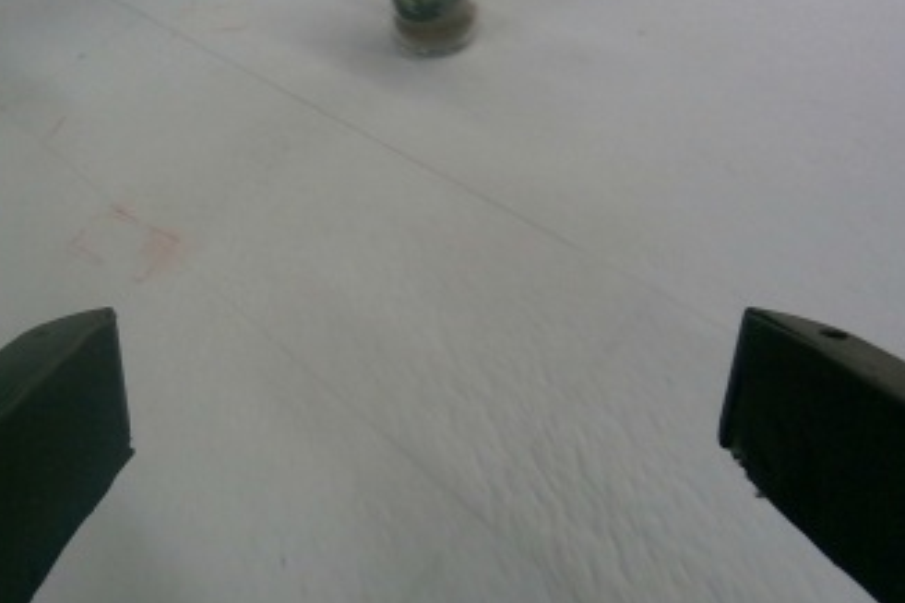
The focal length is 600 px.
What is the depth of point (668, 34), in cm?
25.9
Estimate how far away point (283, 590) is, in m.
0.163
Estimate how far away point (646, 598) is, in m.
0.148
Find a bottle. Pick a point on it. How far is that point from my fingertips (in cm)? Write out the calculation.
Where the fingertips would meet: pixel (414, 327), depth ≈ 11.2 cm
Bottle: pixel (430, 9), depth ≈ 25.8 cm
Forward = object depth − fingertip depth = 25.8 − 11.2 = 14.6 cm
Right of the fingertips ≈ 1.8 cm
Down from the fingertips ≈ -12.8 cm
Distance = √(forward² + right² + down²) = √(14.6² + 1.8² + (-12.8)²) = 19.5 cm
